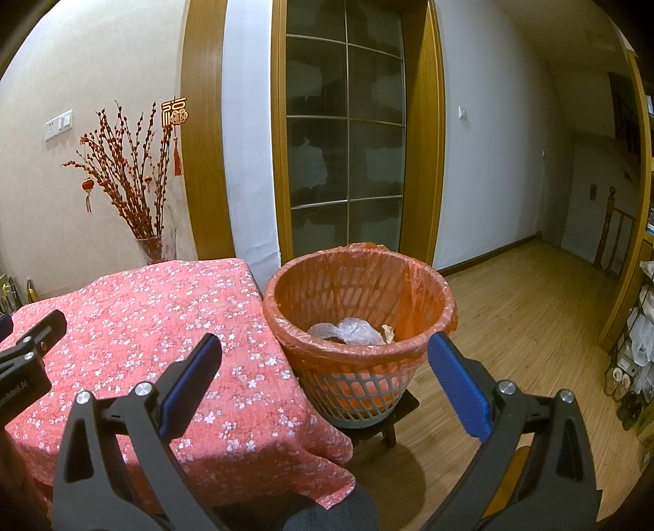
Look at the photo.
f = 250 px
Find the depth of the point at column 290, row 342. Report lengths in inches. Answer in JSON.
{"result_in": 11.0}
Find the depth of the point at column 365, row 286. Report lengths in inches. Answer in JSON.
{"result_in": 20.0}
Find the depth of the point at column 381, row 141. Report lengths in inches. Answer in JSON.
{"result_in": 56.1}
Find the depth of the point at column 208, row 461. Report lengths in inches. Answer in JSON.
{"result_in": 5.9}
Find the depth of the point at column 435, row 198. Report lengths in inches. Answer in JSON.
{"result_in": 55.4}
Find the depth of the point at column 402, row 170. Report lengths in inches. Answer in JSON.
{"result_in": 62.1}
